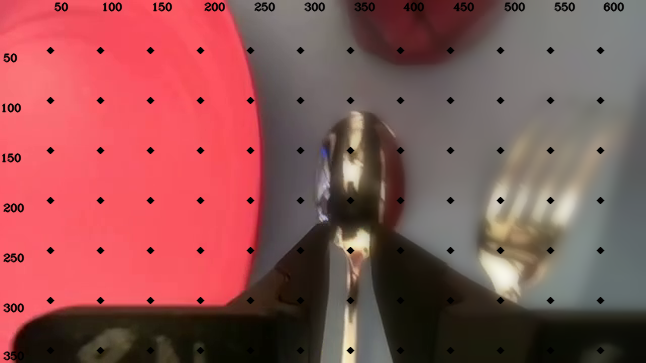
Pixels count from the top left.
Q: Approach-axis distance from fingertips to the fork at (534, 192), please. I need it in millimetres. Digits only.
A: 18
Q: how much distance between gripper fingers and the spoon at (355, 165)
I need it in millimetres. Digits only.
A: 26
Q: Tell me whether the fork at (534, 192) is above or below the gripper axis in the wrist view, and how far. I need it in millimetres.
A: up: 9
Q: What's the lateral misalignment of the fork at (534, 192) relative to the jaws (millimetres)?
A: right: 69
